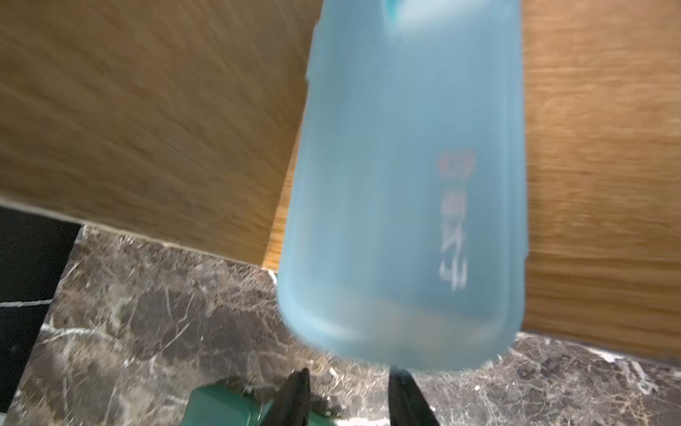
Depth of the surface at [540, 280] from the viewer?
8.0 cm.
Estimate the camera's range to the surface at [204, 170].
8.0 cm.
Give me the depth of the surface at [572, 203].
8.4 cm.
Distance from camera to the surface at [639, 385] minus distance to the surface at [391, 393]: what is it?
9.7 cm.
The surface at [564, 120] is how far from the camera?
9.1 cm.
I need to know if the surface at [200, 404] is closer than 10 cm to the camera.
No.
